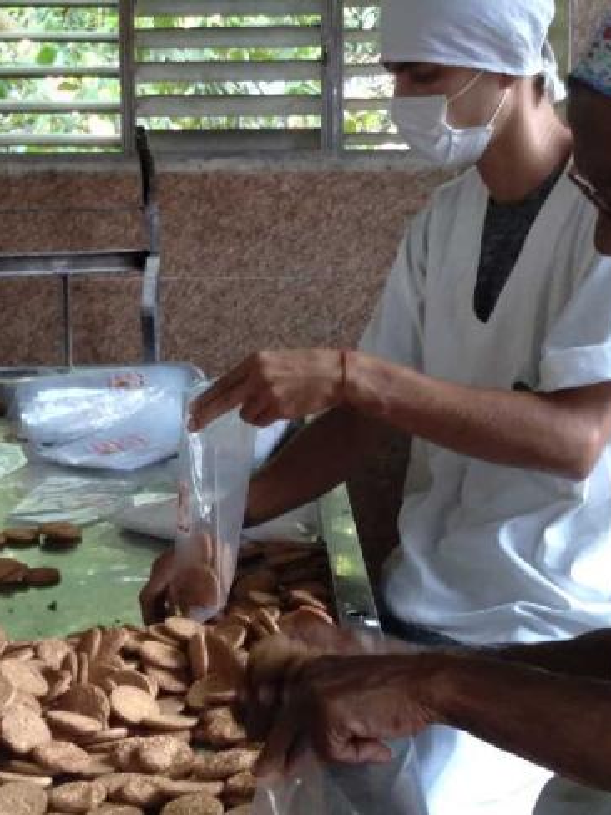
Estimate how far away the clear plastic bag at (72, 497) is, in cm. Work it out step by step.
Edges: (21, 497), (127, 502)
Actual size ≈ 20.1 cm
Size in the image = √((127 − 21)² + (502 − 497)²) = 106 px
Focal length ≈ 1540 px
Depth = focal length × actual size ÷ size in the image = 1540 × 20.1 ÷ 106 = 292.0 cm
